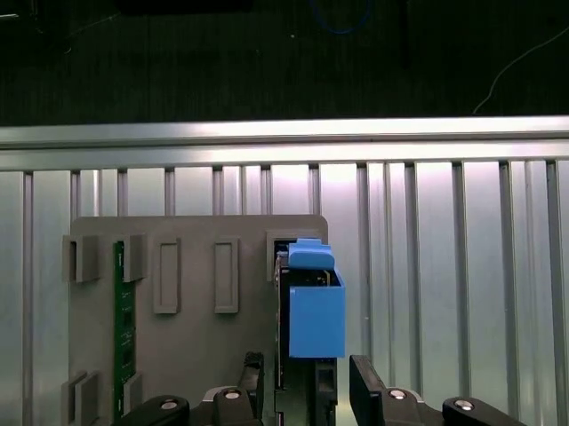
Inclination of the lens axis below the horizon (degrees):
88°
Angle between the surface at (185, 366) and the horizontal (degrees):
1°
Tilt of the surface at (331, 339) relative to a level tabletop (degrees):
3°
